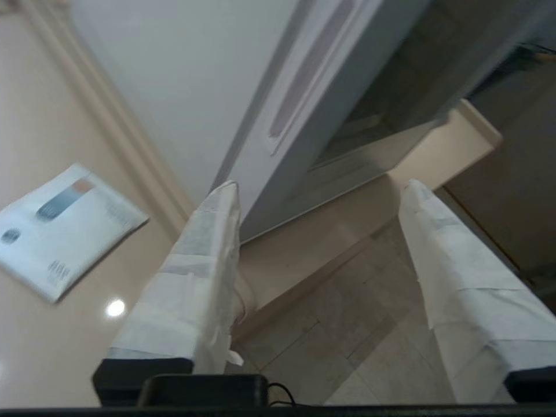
how far away is pixel (52, 174) from the camera in this shot
(in centimeters)
=> Around 41.1 centimetres
depth of pixel (538, 222)
(in centimeters)
=> Around 198.5 centimetres
Which lies at a shorter distance from the camera: pixel (307, 109) or pixel (491, 110)?
=> Pixel (307, 109)
Which is nearer to the camera, would you say: pixel (553, 249) or pixel (51, 114)?
=> Pixel (51, 114)
What's the depth to pixel (17, 194)? (in centimeters)
=> Around 38.4 centimetres
Estimate the true distance between pixel (491, 110) and pixel (52, 174). (in centimeters)
=> Around 211.7 centimetres
what's the real distance pixel (538, 222) to pixel (17, 194)
(in centimeters)
=> Around 231.3 centimetres
